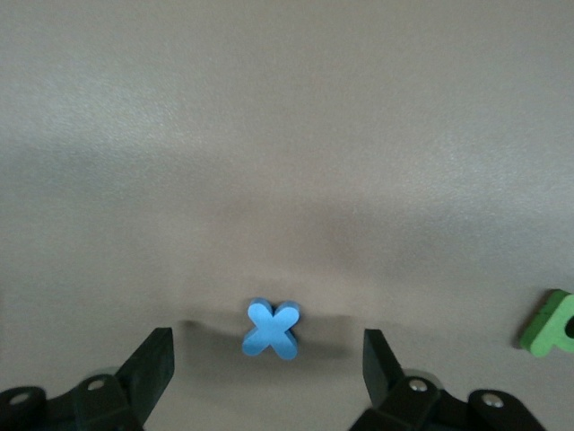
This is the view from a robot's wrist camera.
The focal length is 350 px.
real distance pixel 385,123 to pixel 46,320	0.174m
pixel 385,123 z-depth	0.149m
distance camera to pixel 138,83	0.145m
pixel 327,332 distance from lens	0.158m
pixel 17,314 range from camera	0.156m
pixel 17,314 to pixel 416,88 dist	0.203m
camera depth of pixel 46,320	0.156m
